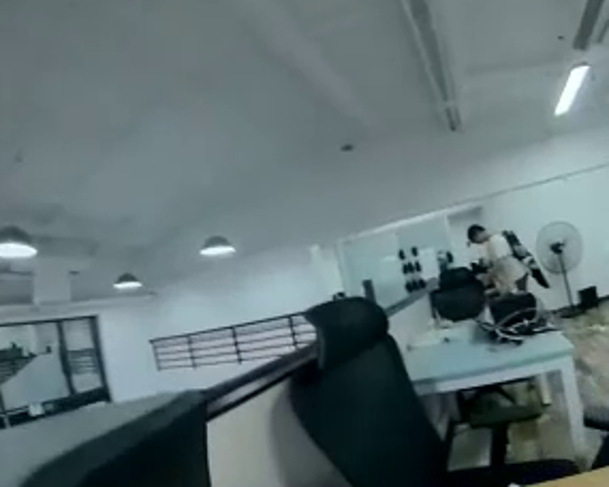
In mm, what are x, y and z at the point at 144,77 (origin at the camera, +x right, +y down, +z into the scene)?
(-1668, -1581, 3065)

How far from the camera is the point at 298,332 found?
5.851 meters

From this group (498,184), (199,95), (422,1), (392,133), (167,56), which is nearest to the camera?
(422,1)

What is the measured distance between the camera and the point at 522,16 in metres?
2.288

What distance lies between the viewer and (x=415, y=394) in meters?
0.986

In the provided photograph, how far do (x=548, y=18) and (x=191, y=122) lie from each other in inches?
165.73

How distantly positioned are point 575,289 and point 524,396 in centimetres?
297.8

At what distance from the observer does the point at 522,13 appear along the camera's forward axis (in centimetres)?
226.3

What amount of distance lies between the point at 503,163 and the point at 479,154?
15.98 inches

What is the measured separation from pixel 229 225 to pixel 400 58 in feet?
14.720

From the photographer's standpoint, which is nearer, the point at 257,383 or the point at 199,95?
the point at 257,383

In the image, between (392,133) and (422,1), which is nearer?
(422,1)

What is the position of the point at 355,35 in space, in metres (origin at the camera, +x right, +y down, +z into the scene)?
(0.387, -2.041, 2.830)

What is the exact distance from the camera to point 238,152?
4747mm

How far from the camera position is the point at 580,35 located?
6.007 feet

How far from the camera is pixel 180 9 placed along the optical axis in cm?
233.4

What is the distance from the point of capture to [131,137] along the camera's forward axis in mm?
3983

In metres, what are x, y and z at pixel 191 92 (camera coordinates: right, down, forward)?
(-1.279, -1.573, 3.405)

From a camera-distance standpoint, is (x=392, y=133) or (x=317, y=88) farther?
(x=392, y=133)

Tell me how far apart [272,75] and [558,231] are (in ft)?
14.434

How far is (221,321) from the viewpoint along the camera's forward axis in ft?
21.743

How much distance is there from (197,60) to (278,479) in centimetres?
334.8

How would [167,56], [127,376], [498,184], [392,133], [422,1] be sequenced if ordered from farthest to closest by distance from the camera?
1. [127,376]
2. [392,133]
3. [498,184]
4. [167,56]
5. [422,1]
